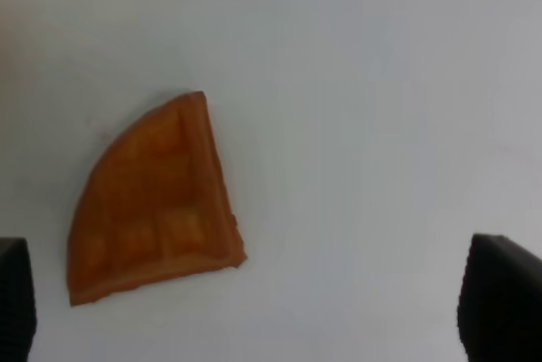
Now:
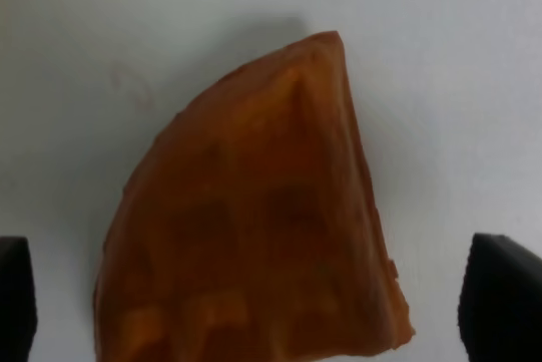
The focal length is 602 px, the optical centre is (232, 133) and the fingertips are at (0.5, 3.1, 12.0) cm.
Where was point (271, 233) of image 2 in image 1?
[165, 188]
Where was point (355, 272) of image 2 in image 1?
[209, 211]
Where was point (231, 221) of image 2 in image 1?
[145, 182]
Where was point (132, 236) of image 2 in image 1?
[93, 190]
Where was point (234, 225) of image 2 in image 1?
[147, 184]
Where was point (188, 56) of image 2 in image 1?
[130, 110]
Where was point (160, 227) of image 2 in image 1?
[108, 185]
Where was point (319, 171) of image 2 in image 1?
[190, 157]
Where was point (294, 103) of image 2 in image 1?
[179, 126]
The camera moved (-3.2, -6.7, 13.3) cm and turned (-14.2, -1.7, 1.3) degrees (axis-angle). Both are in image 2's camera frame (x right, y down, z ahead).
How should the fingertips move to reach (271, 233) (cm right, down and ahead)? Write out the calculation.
Match in image 1: (165, 188)
Lens distortion: small
Corrected for the turn = (165, 188) rotated by (14.2, 1.7, -1.3) degrees = (182, 39)
Disparity in y = 39 - 233 = -194 px
Pixels from centre = 39 - 133 = -94 px
Depth = (focal length * move down - pixels from centre * move ahead) / disparity = (602 * (-6.7) - (-94) * 13.3) / (-194) = (-4033.4 - (-1250.2)) / (-194) = -2783.2 / (-194) = 14.3 cm
Right of the camera = (x - centre x) * depth / focal length = (271 - 232) * 14.3 / 602 = 0.9 cm
Down from the camera = (y - centre y) * depth / focal length = (233 - 133) * 14.3 / 602 = 2.4 cm
Offset = (right, down, depth) - fingertips = (0.9, 2.4, 14.3) - (0.5, 3.1, 12.0) = (0.4, -0.7, 2.3) cm
Between the fingers? no
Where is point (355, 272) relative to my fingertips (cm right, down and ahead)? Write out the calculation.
Match in image 1: (209, 211)
Lens distortion: small
Corrected for the turn = (209, 211) rotated by (14.2, 1.7, -1.3) degrees = (227, 61)
Disparity in y = 61 - 272 = -211 px
Pixels from centre = 61 - 133 = -72 px
Depth = (focal length * move down - pixels from centre * move ahead) / disparity = (602 * (-6.7) - (-72) * 13.3) / (-211) = (-4033.4 - (-957.6)) / (-211) = -3075.8 / (-211) = 14.6 cm
Right of the camera = (x - centre x) * depth / focal length = (355 - 232) * 14.6 / 602 = 3.0 cm
Down from the camera = (y - centre y) * depth / focal length = (272 - 133) * 14.6 / 602 = 3.4 cm
Offset = (right, down, depth) - fingertips = (3.0, 3.4, 14.6) - (0.5, 3.1, 12.0) = (2.5, 0.3, 2.6) cm
Between the fingers? no
